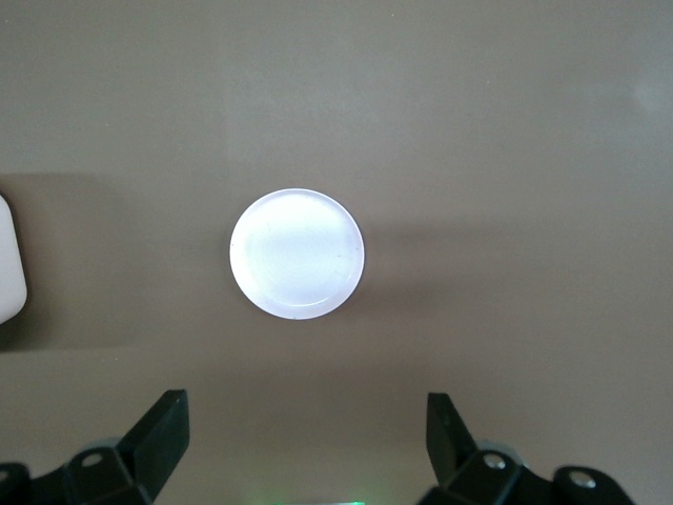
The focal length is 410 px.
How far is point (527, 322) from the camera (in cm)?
60.3
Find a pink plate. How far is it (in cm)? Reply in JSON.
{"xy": [297, 254], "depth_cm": 57.7}
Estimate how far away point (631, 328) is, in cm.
60.6
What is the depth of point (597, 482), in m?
0.09
